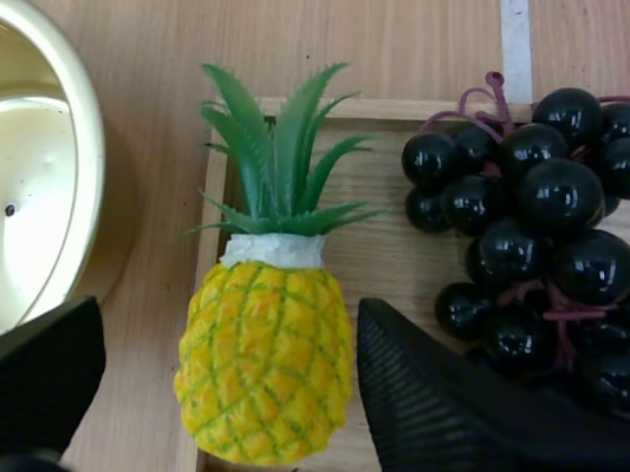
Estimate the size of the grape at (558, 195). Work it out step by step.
Real size ≈ 2.1 cm
Opposite edges: (549, 159), (567, 231)
Apparent size = √((567 − 549)² + (231 − 159)²) = 74 px
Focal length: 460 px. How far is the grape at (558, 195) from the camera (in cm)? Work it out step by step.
Distance = focal length × real size ÷ apparent size = 460 × 2.1 ÷ 74 = 13.1 cm
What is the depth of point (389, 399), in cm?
9.0
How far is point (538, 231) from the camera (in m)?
0.133
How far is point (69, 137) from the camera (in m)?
0.228
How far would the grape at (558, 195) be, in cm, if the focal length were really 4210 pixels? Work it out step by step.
Distance = focal length × real size ÷ apparent size = 4210 × 2.1 ÷ 74 = 119.5 cm
